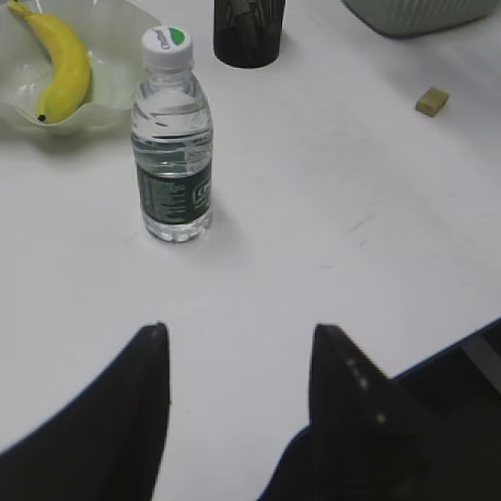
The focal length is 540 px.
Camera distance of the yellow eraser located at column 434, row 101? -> Around 55.8 centimetres.
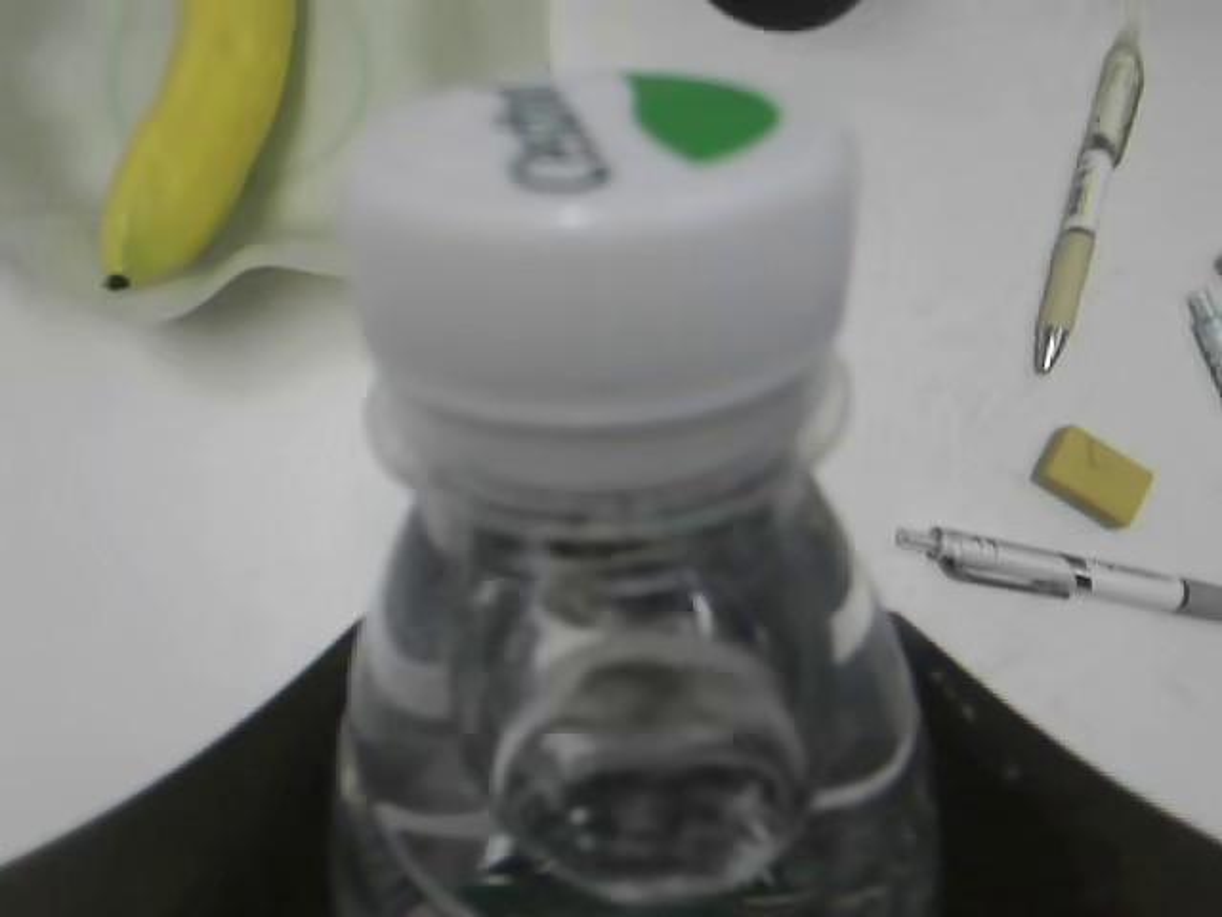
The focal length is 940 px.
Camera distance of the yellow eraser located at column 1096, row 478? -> Around 31.5 centimetres.
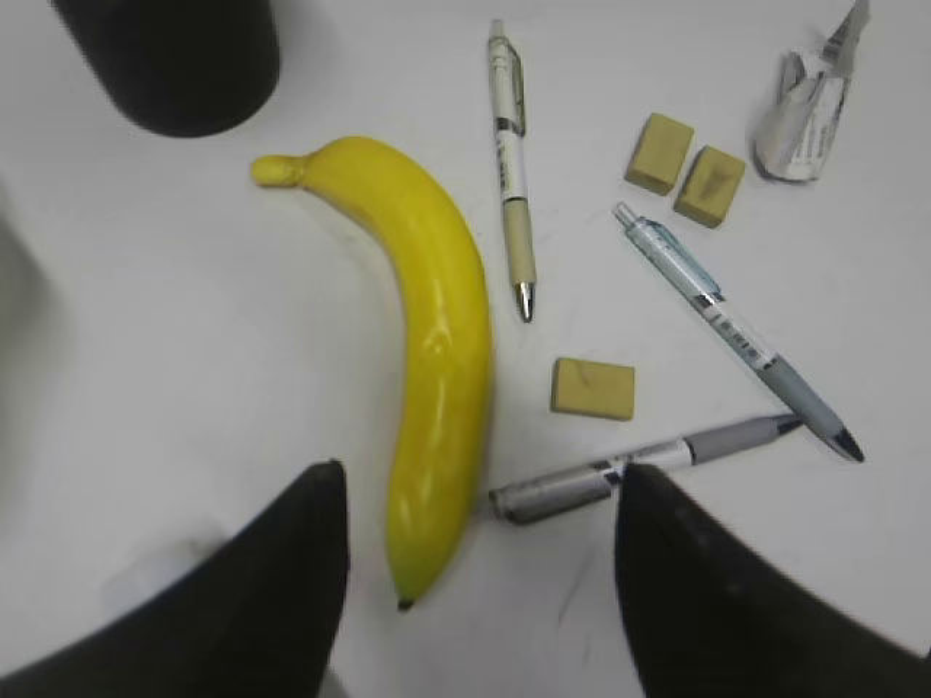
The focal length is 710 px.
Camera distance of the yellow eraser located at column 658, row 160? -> Around 32.5 centimetres.
